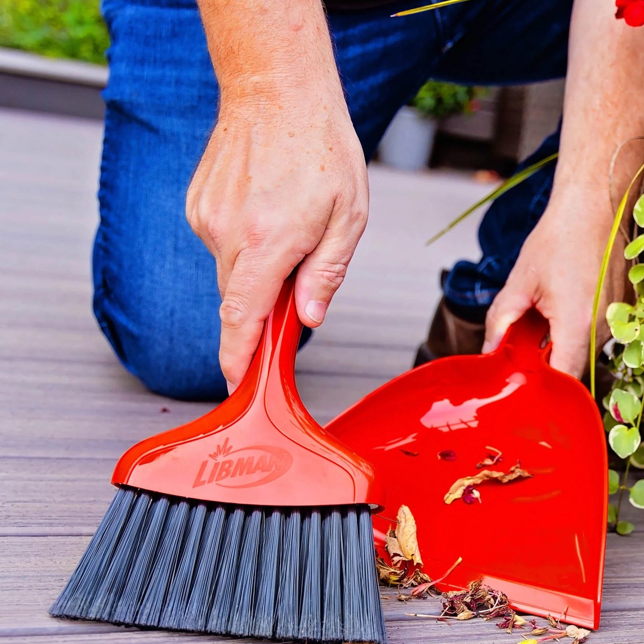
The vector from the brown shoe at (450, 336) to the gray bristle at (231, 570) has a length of 0.46 m.
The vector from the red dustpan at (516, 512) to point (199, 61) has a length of 0.55 m.
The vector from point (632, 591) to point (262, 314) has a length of 0.32 m.
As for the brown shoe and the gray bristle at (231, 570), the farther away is the brown shoe.
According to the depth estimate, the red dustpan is 0.87 m from the camera.
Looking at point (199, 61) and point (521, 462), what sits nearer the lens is point (521, 462).
